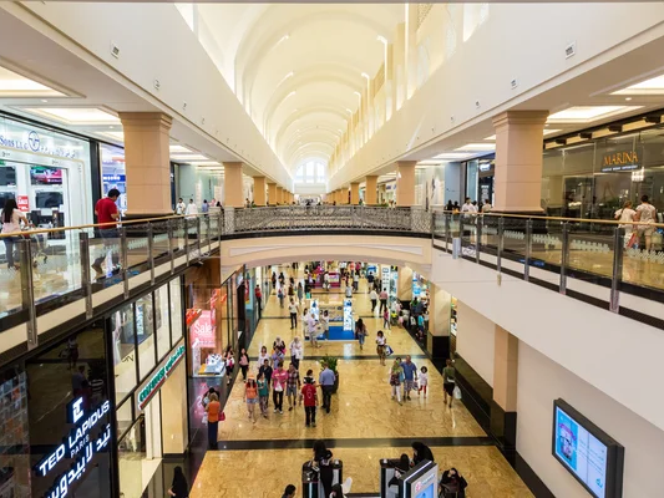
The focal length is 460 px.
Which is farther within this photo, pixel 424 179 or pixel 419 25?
pixel 424 179

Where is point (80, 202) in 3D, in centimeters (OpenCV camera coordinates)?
(-716, -133, 1270)

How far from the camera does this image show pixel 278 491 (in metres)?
8.89

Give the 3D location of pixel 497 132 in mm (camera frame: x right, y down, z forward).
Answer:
(3830, -2698, 10678)

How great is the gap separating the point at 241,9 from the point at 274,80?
518 inches

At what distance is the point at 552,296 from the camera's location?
6609 mm

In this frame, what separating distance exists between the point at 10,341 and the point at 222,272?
10.0 meters

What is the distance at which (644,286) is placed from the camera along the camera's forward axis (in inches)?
188

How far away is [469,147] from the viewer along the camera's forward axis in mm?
18246

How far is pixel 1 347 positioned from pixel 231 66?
1642cm

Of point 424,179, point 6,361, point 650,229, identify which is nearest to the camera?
point 6,361

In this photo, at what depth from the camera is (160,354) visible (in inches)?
340

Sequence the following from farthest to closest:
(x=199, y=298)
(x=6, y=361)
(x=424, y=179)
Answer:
(x=424, y=179)
(x=199, y=298)
(x=6, y=361)

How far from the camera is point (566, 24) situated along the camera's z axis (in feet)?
24.0

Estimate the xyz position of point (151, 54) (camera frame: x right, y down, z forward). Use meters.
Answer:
(-3.35, -3.62, 8.33)

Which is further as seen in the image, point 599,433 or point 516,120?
point 516,120

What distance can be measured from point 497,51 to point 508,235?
178 inches

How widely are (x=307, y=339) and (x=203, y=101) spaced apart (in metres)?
10.8

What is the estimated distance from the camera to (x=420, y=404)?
13237mm

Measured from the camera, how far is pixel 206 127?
1312 cm

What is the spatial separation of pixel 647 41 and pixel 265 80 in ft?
80.4

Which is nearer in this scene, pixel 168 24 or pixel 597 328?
pixel 597 328

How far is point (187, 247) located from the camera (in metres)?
9.49
